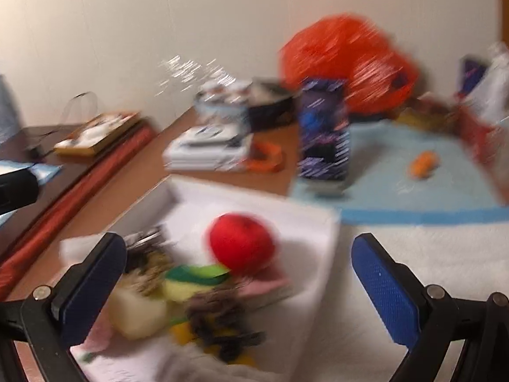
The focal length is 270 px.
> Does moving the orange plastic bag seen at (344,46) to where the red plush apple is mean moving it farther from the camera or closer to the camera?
closer
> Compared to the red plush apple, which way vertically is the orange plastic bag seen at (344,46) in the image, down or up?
up
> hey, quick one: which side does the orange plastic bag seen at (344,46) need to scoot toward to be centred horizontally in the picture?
left
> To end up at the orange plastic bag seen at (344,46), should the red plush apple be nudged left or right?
right
